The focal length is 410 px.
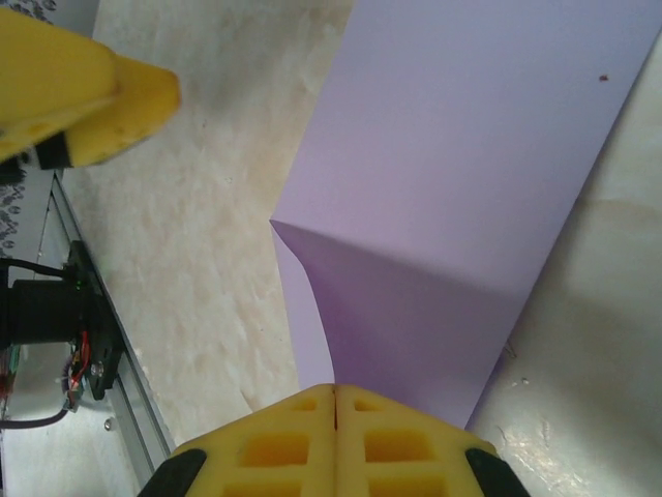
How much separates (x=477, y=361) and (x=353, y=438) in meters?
0.073

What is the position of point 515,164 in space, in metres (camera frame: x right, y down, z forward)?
(0.056, -0.027, 0.124)

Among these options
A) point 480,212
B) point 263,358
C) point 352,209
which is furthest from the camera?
point 263,358

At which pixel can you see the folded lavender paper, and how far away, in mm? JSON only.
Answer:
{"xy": [455, 176], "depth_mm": 138}

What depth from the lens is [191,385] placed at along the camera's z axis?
0.261 m

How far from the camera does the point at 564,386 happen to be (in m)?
0.111

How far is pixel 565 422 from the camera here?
0.360 feet

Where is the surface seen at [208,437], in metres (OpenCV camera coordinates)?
(-0.021, 0.031, 0.068)

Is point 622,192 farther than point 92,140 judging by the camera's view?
No

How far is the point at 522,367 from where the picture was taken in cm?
11.9

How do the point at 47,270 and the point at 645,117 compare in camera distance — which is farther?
the point at 47,270

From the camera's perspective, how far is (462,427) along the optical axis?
129 mm

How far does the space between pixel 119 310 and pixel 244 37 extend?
0.854 ft

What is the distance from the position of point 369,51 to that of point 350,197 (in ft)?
0.204

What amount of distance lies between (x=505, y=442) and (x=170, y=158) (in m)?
0.290

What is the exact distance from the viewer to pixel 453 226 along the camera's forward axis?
0.449 ft

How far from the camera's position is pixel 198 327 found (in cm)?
26.0

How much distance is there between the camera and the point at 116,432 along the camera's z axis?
0.343m
